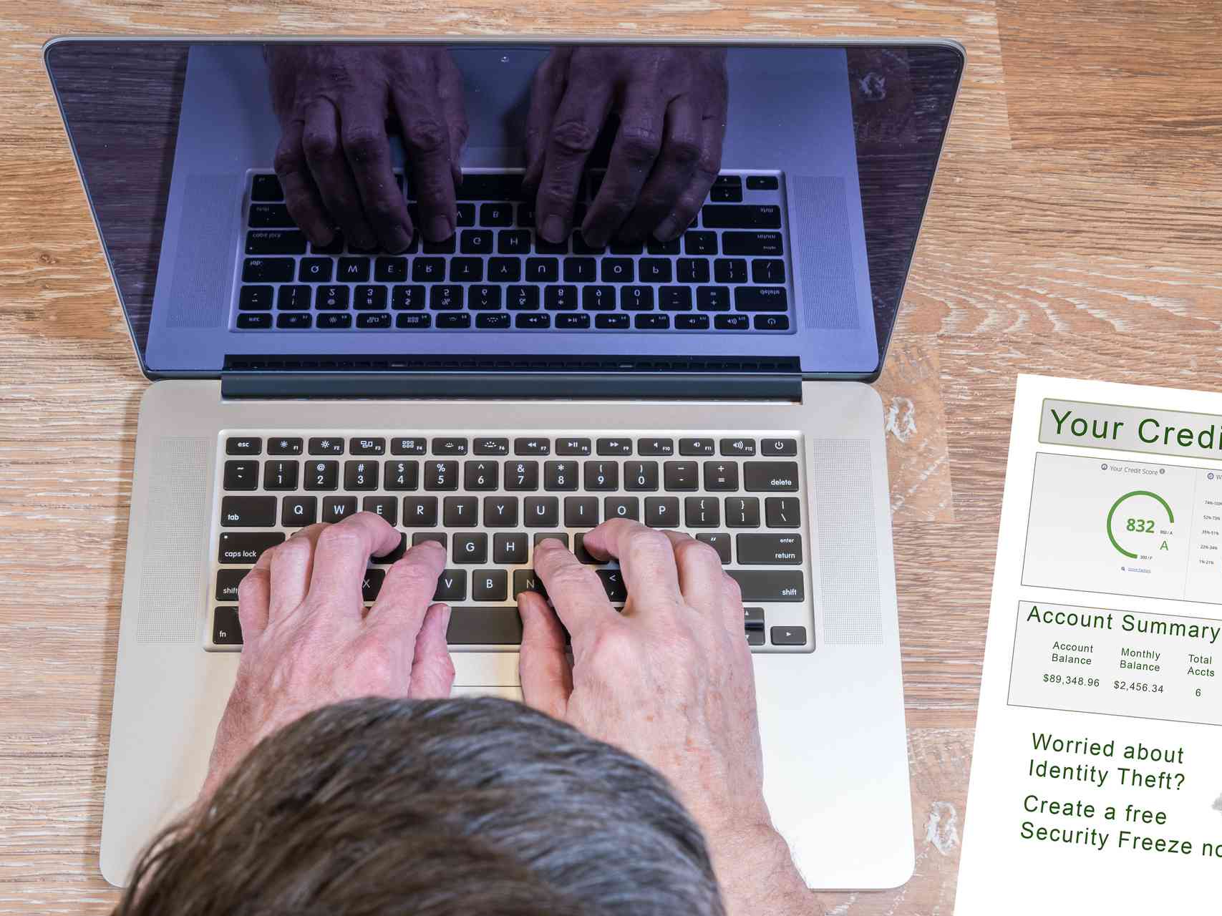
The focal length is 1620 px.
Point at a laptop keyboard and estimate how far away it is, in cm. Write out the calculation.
Position in the image: (521, 514)
Endpoints: (220, 506), (804, 524)
Size in pixels = sqrt((804 - 220)^2 + (524 - 506)^2) = 584 px
True size ≈ 27.2 cm
Distance from the camera = focal length * true size / size in pixels = 1620 * 27.2 / 584 = 75.5 cm
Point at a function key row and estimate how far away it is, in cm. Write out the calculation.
Position in the image: (505, 445)
Endpoints: (226, 445), (797, 445)
Size in pixels = 797 - 226 = 571 px
True size ≈ 26.8 cm
Distance from the camera = focal length * true size / size in pixels = 1620 * 26.8 / 571 = 76.0 cm
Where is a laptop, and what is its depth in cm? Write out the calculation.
Position in the image: (518, 356)
Endpoints: (112, 275), (879, 436)
Size in pixels = sqrt((879 - 112)^2 + (436 - 275)^2) = 784 px
True size ≈ 36.0 cm
Distance from the camera = focal length * true size / size in pixels = 1620 * 36.0 / 784 = 74.4 cm
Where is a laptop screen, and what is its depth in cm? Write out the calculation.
Position in the image: (510, 202)
Endpoints: (90, 195), (923, 202)
Size in pixels = sqrt((923 - 90)^2 + (202 - 195)^2) = 833 px
True size ≈ 37.8 cm
Distance from the camera = focal length * true size / size in pixels = 1620 * 37.8 / 833 = 73.5 cm
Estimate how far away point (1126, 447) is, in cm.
80.2
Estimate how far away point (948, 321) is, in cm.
81.3
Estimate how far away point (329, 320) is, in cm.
74.9
